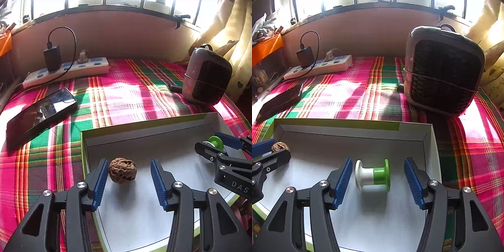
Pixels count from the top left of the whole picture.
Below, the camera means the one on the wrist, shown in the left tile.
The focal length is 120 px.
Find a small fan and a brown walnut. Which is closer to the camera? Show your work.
Small fan: pixel (206, 77), depth ≈ 18.9 cm
Brown walnut: pixel (122, 170), depth ≈ 11.5 cm
Compare the depths: 11.5 < 18.9
Answer: brown walnut
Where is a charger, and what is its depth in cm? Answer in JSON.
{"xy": [53, 58], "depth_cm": 22.3}
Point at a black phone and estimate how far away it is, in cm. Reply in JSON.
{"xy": [39, 114], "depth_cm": 17.0}
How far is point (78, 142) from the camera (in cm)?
15.9
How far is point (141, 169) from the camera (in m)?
0.145
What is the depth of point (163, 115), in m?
0.210
